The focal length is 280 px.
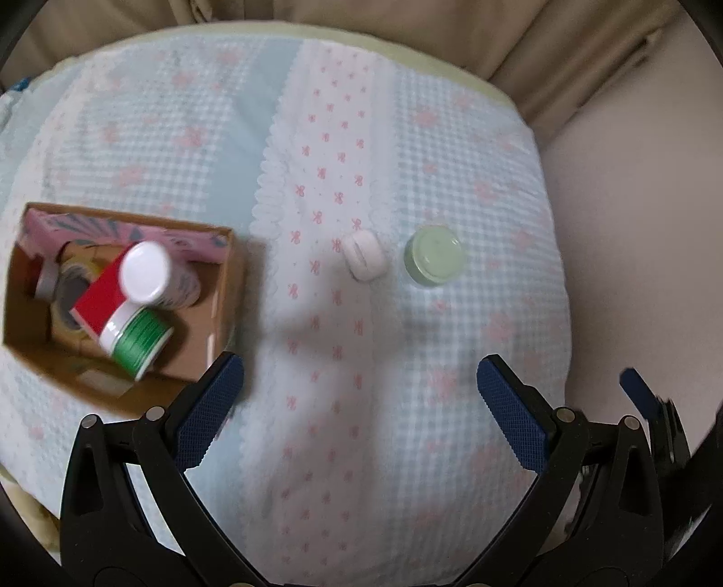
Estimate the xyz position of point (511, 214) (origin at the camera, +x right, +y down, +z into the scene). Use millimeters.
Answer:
(246, -106, 403)

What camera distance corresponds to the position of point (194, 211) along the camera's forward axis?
0.282 meters

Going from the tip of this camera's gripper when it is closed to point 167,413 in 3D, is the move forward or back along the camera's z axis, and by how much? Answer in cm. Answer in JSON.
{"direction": "back", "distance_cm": 6.7}

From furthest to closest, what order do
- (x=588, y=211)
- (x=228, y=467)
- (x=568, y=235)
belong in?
(x=568, y=235)
(x=588, y=211)
(x=228, y=467)

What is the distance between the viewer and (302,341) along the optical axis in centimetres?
28.7

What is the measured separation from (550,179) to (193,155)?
0.789m

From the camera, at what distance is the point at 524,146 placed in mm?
466

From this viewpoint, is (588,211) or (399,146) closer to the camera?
(399,146)

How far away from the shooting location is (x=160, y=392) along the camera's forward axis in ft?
0.647

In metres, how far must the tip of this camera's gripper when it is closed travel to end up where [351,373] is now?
0.177

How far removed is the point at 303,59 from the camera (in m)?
0.359

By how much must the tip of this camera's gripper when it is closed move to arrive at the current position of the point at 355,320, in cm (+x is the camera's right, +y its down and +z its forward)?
(-0.7, 1.1, 17.6)

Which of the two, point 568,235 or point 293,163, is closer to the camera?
point 293,163

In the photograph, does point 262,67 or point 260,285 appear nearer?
point 260,285

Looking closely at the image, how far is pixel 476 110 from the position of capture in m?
0.434

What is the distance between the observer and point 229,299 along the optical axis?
0.217 metres

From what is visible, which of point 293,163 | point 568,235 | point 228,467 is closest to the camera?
point 228,467

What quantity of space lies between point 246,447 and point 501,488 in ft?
1.227

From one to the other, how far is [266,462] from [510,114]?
2.480 ft

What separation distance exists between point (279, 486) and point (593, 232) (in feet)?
2.423

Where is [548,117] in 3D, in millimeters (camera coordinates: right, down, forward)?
(479, -413, 503)

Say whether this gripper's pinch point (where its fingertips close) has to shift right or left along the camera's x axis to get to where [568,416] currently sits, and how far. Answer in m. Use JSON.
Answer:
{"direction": "right", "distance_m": 0.064}

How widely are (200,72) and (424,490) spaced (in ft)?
2.331

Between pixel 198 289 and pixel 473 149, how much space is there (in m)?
0.453

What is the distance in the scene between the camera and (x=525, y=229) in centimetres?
40.7

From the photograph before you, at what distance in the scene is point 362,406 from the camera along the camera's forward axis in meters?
0.288

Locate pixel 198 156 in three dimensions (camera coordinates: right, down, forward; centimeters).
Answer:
(-21.3, -16.0, 29.3)
